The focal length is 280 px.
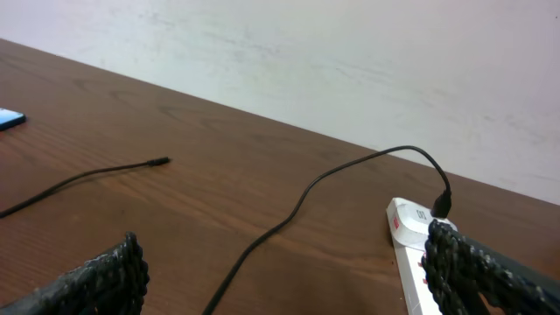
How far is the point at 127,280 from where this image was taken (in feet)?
0.28

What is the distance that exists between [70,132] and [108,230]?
22.2 cm

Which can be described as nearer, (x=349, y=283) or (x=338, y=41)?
(x=349, y=283)

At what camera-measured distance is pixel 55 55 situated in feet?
2.23

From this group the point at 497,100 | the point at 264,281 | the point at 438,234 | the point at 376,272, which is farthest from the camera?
the point at 497,100

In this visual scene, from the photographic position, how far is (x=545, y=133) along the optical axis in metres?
0.53

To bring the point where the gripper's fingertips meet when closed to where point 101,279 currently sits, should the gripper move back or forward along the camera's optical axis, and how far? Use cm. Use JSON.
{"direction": "back", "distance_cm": 2.0}

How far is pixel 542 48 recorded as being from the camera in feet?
1.56

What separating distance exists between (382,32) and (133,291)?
552mm

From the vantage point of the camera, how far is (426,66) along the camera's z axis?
521 mm

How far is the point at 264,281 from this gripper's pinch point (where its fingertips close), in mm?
204

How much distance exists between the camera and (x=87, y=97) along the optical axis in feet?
1.74

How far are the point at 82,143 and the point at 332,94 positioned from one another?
44.3 cm

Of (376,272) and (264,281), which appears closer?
(264,281)

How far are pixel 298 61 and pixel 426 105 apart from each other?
10.40 inches

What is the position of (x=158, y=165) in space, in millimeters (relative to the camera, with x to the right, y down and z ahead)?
(-168, 13, 400)

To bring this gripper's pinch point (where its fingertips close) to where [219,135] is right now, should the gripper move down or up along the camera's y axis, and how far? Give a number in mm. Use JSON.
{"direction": "up", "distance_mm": 73}

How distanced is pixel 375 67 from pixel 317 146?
0.19m

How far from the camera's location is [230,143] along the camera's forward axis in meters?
0.50

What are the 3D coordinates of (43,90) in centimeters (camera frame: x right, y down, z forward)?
(-43.1, -12.1, 51.7)

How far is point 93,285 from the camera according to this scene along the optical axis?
7.1 cm

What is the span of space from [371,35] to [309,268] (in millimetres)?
425

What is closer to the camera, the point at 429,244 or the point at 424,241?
the point at 429,244

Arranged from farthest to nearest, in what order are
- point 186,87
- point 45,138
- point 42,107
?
point 186,87, point 42,107, point 45,138

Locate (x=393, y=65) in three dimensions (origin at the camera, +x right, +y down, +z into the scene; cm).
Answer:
(21.8, -17.1, 53.1)

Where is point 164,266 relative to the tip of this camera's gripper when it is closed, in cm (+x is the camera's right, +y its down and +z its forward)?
(-10.7, 7.0, 17.3)

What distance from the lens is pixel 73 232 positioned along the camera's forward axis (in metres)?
0.28
